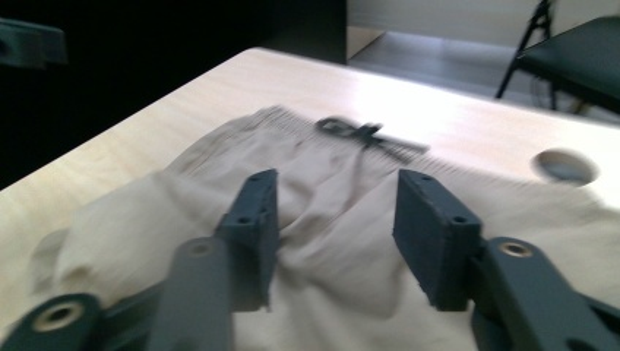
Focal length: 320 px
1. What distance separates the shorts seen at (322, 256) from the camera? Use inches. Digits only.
9.4
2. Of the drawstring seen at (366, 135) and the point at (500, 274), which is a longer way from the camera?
drawstring seen at (366, 135)
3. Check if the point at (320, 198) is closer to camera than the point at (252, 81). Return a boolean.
True
